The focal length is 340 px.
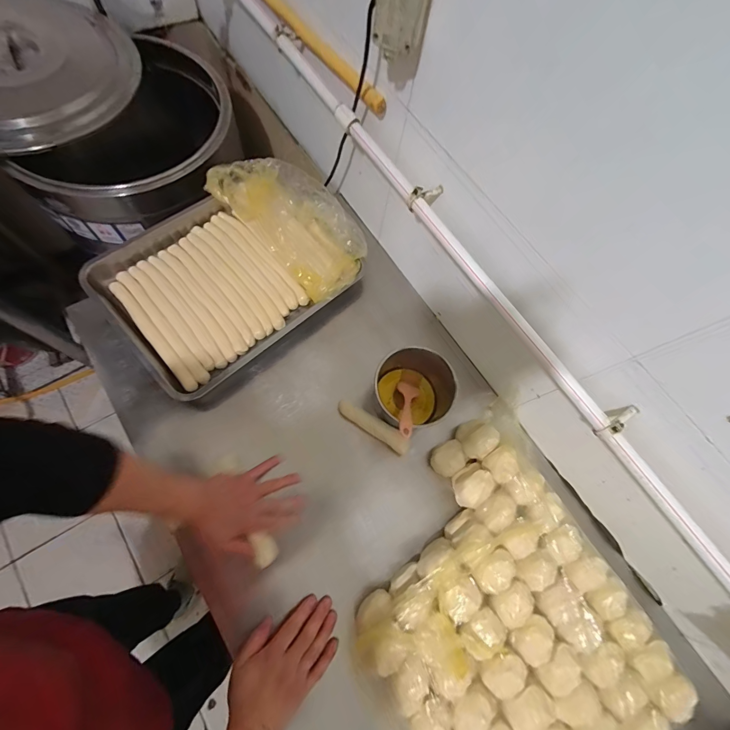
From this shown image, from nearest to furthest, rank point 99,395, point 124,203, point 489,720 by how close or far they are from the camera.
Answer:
point 489,720 → point 124,203 → point 99,395

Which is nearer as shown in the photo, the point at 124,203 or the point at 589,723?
the point at 589,723

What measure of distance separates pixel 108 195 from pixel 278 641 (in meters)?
0.858

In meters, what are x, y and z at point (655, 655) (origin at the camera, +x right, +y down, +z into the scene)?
(0.407, 0.407, 0.480)

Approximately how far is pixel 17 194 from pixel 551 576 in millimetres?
1591

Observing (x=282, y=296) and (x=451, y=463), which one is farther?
(x=282, y=296)

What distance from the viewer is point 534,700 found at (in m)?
0.440

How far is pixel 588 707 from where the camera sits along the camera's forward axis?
446 mm

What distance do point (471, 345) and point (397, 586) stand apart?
438 mm

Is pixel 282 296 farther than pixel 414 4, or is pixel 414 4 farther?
pixel 282 296

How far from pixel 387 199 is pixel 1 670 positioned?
911 mm

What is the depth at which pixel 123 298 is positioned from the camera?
0.654m

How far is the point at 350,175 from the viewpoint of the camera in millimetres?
732

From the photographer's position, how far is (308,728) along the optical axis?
3.556ft

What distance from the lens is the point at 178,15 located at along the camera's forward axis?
94.6cm

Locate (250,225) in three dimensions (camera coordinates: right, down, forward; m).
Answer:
(-0.237, -0.290, 0.713)

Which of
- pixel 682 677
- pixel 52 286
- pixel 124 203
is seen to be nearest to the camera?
pixel 682 677

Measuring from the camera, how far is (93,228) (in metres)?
0.768

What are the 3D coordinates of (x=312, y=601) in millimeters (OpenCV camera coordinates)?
(-80, 356, 517)

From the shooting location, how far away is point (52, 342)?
3.624 feet

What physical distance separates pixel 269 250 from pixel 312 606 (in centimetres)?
63.3

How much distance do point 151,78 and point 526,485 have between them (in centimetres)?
123.2

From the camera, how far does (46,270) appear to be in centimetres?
140.6
